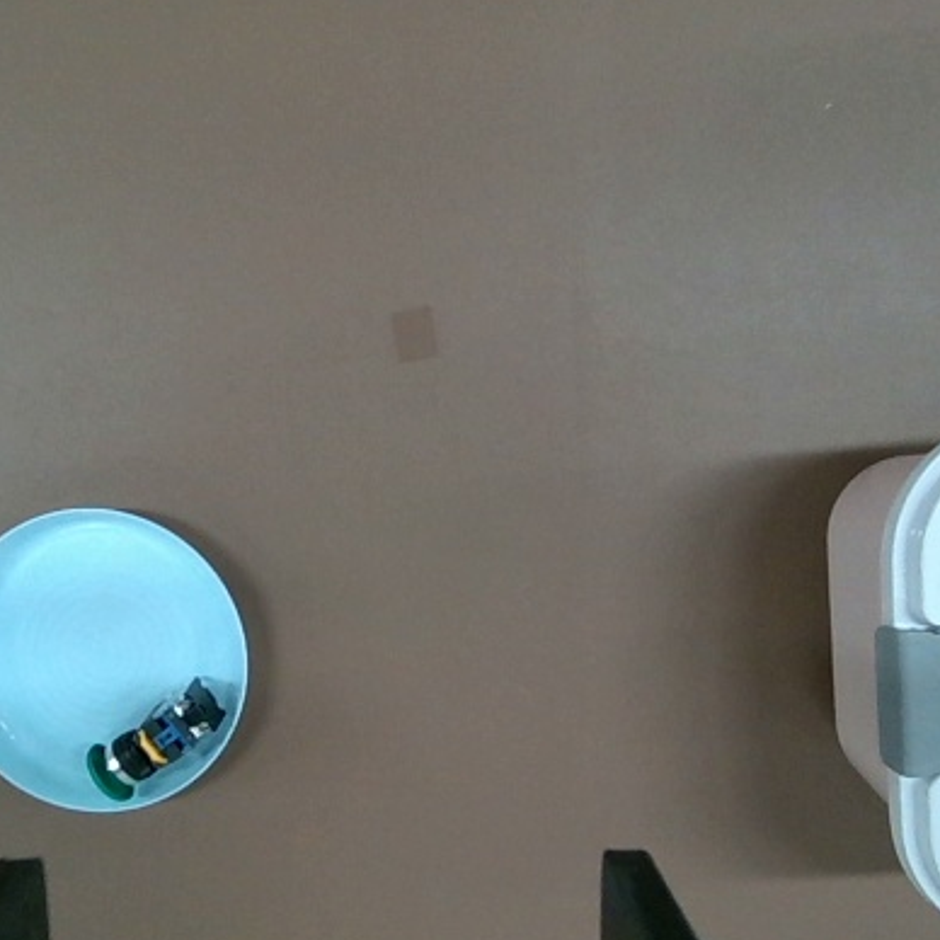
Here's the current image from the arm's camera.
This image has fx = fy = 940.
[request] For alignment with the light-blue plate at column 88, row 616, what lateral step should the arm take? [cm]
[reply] 17.5 cm to the left.
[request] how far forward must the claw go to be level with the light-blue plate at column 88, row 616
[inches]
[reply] Roughly 16.0 in.
